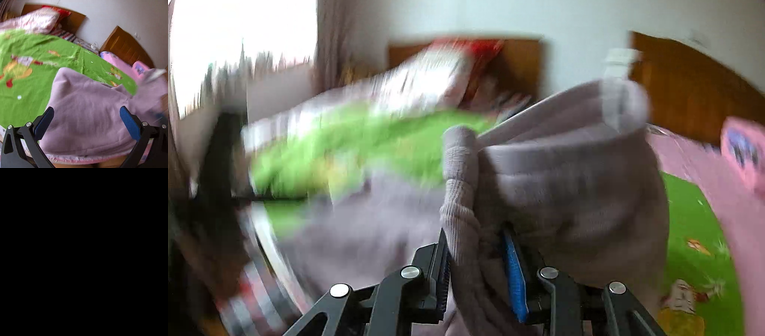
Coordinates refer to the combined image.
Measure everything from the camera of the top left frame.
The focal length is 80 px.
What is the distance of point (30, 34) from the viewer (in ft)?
0.933

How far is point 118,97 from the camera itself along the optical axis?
0.229m

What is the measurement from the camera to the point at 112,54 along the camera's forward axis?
1.311m

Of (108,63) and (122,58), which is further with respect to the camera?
(122,58)

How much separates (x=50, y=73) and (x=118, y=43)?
60.33 inches

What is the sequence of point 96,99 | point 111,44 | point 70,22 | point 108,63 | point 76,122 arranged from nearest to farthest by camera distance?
point 76,122, point 96,99, point 108,63, point 70,22, point 111,44

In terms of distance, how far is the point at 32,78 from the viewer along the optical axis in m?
0.177

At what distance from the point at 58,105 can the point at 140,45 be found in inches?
78.02

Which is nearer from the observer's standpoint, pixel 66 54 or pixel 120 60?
pixel 66 54

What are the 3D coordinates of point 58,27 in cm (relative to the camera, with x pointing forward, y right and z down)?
(109.4, -45.3, -99.4)

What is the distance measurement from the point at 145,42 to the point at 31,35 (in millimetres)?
2129

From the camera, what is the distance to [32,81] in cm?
17.1

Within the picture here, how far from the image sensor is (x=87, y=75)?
304mm

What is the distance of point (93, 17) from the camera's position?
3.569ft

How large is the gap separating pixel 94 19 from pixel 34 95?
62.49 inches

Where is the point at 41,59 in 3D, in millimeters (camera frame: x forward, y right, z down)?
(236, -145, -83)

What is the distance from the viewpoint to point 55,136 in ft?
0.339

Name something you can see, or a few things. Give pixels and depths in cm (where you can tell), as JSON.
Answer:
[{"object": "pants", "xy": [87, 103], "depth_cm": 17.8}, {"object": "wooden headboard", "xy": [125, 45], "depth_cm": 131.7}, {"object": "green cartoon-print sheet", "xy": [23, 80], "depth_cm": 15.8}, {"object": "pink-covered bed", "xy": [118, 62]}]
